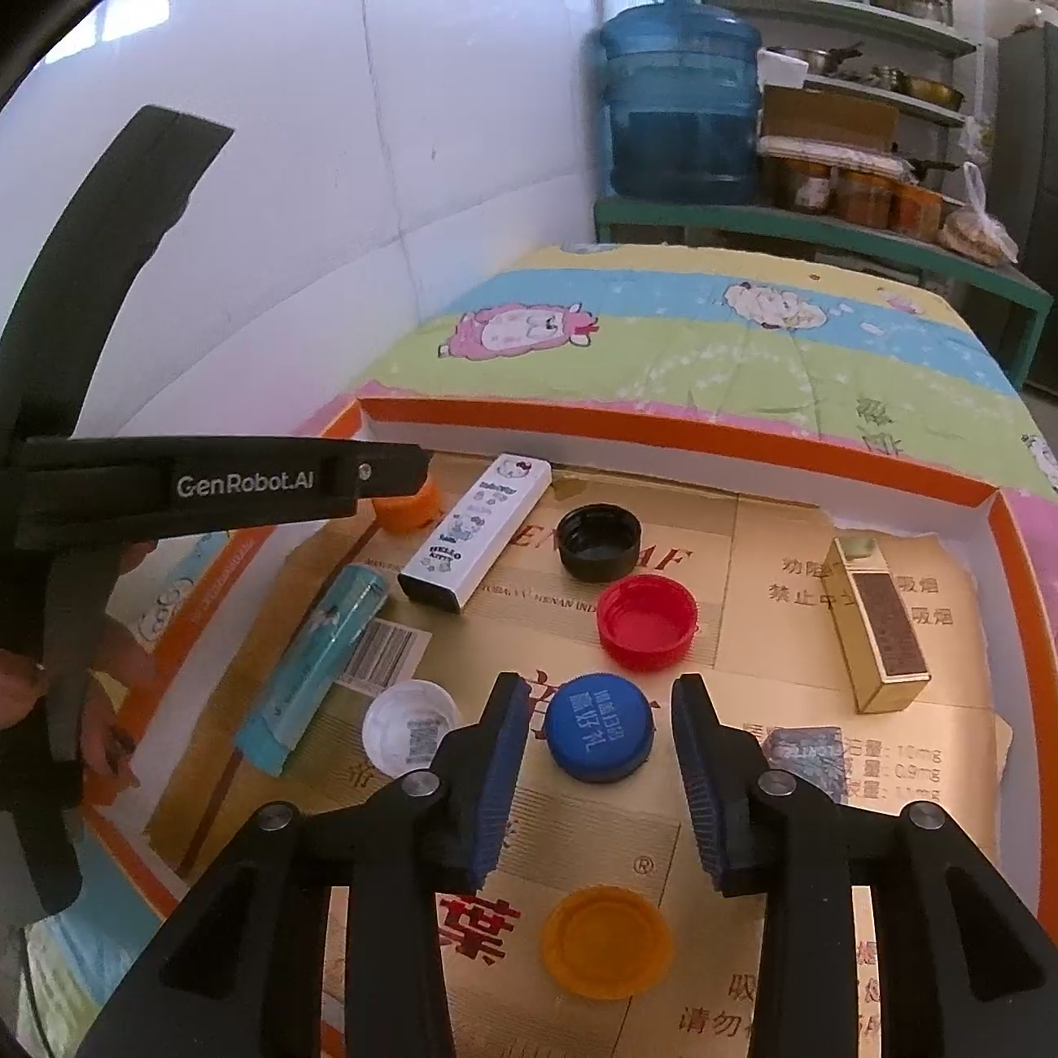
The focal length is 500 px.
Is the red cap located at 648,621 small enough across to fit a 4.1 cm opening?
[A] Yes
[B] No
=> [A]
The black cap located at 599,542 less wide than 1 cm?
[A] No
[B] Yes
=> [A]
checking depth order, the red cap located at 648,621 or the white cap located at 412,729 nearer the camera?
[A] the red cap
[B] the white cap
=> [B]
how far away is the blue cap located at 601,727 from the camera in this shot
[A] 12.6 cm
[B] 25.2 cm
=> [A]
which of the black cap located at 599,542 and the yellow-orange cap located at 607,942 does the camera see from farther away
[A] the yellow-orange cap
[B] the black cap
=> [B]
Could you work out the distance between the red cap located at 648,621 and the blue cap located at 601,727?
[A] 34.7 cm
[B] 4.2 cm
[C] 17.1 cm
[D] 8.4 cm
=> [B]
